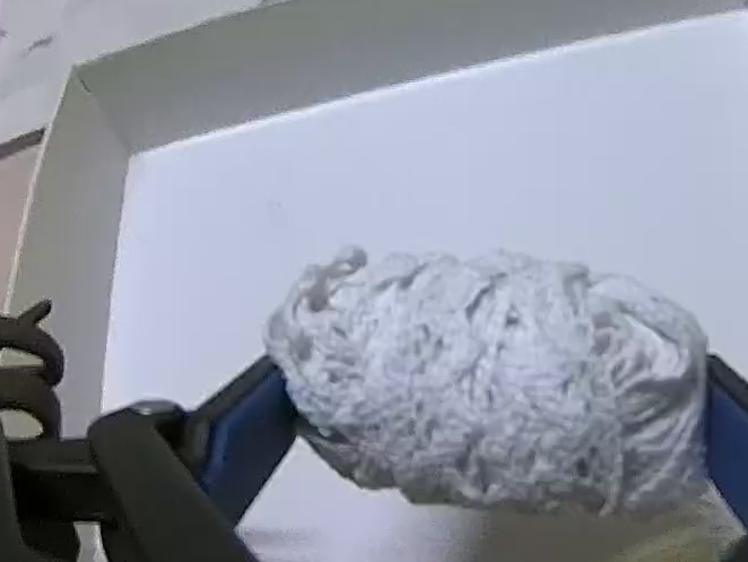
After a quarter turn to the left, which edge would the grey-white knitted scrunchie be closer to, the bottom or top?
(A) bottom
(B) top
Answer: (B)
Sliding the white box located at x=652, y=98 straight sideways out of the frame, which way is the longer trip, left or right?
(A) left
(B) right
Answer: (A)
After a pan to centre the white box located at x=652, y=98 that goes twice as far as needed, on which side of centre does the white box located at x=652, y=98 end up, left or right?
(A) right
(B) left
Answer: (B)
